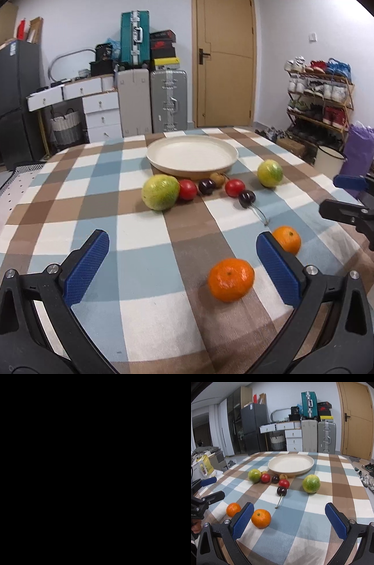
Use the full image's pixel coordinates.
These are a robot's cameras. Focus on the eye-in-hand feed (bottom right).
What's the distance to point 277,483 from the camera position? Use a full sentence.
From the viewpoint of this photo, point 277,483 is 28.5 cm away.
Report the depth value at point 329,410. Use a full sentence.
Point 329,410 lies at roughly 113.6 cm from the camera.
Range to point 309,505? Use a full sentence.
The distance from the camera to point 309,505 comes out to 18.9 cm.
Which one is deeper in the image, point 266,528 or point 215,474? Use a full sentence.
Given point 215,474 and point 266,528, the farther one from the lens is point 215,474.
